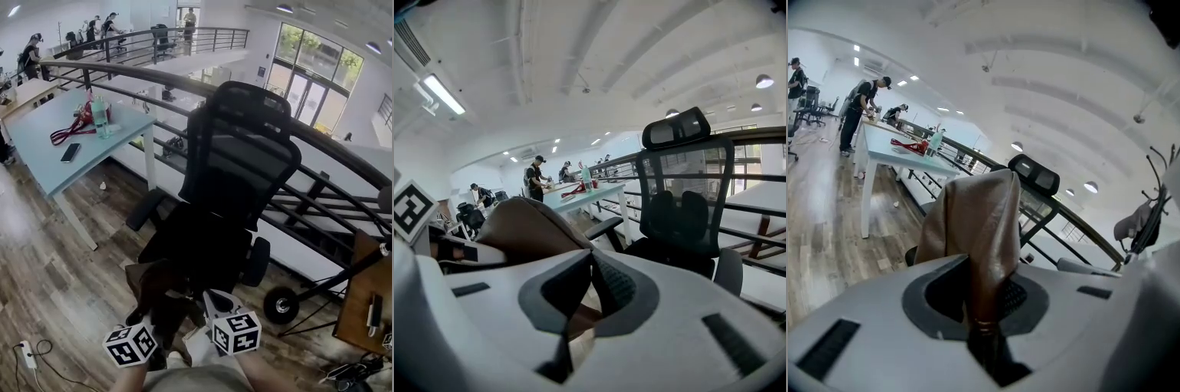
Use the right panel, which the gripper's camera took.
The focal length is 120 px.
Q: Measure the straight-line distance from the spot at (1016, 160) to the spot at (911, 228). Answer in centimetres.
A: Estimated: 118.0 cm.
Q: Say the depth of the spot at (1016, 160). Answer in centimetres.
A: It's roughly 73.6 cm from the lens.
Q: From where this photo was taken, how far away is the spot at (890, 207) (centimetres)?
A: About 108.6 cm.
